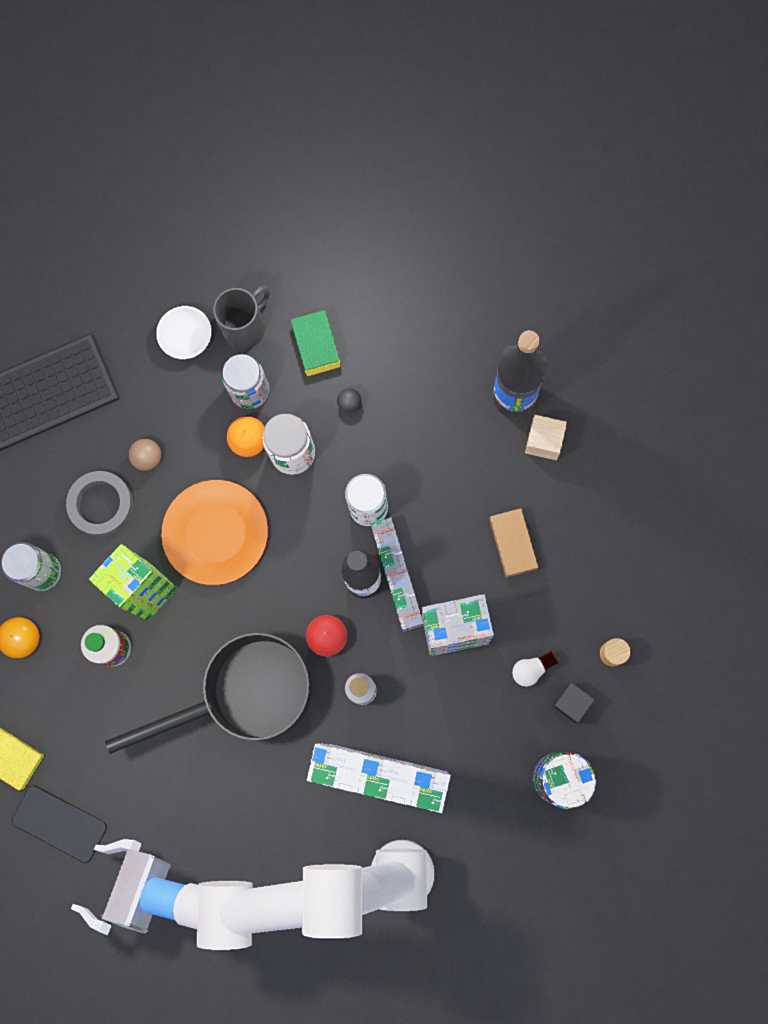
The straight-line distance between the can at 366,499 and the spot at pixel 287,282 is 0.46 meters.
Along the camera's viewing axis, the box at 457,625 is 1.88 meters out.
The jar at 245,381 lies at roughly 2.02 meters from the camera.
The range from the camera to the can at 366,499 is 1.97 meters.
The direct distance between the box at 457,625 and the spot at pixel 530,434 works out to 0.37 meters.
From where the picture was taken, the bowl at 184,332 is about 2.15 meters away.
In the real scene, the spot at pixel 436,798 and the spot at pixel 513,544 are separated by 0.51 meters, point to point.
